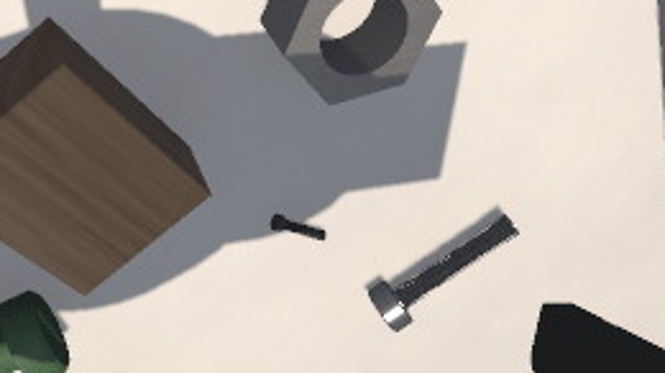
Prompt: Which is the more faraway one, the nut at (374, 39) or the bolt at (297, 228)?
Response: The bolt

Prompt: Is the surface at (139, 29) less than 33 centimeters away from where the picture was taken?
Response: Yes

Prompt: Work out how far the surface at (277, 3) is from the camera's viewpoint.
Response: 19.4 centimeters

